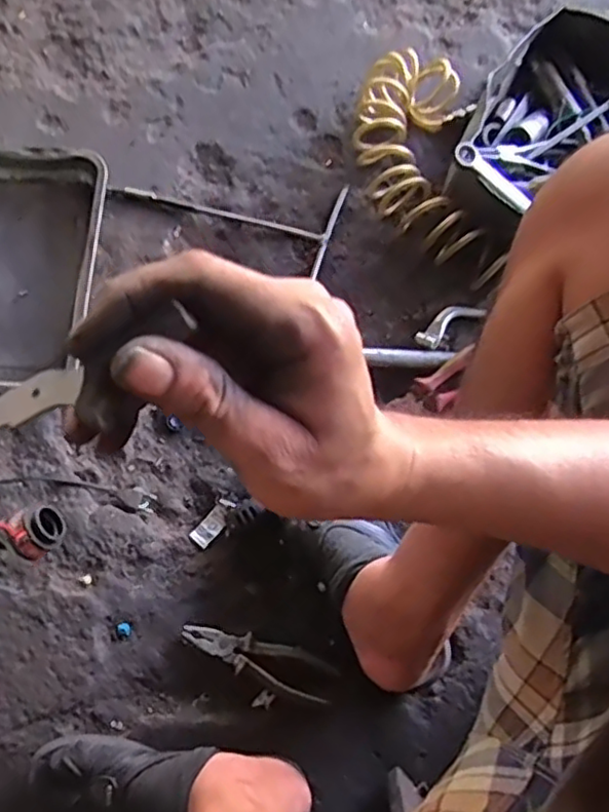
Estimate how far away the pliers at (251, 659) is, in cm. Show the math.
Edges: (184, 624), (331, 679)
True size parallel to the image plane ≈ 17.6 cm
Size in the image = √((331 - 184)² + (679 - 624)²) = 157 px
Focal length ≈ 650 px
Distance from the camera = focal length · true size / size in the image = 650 · 17.6 / 157 = 72.9 cm
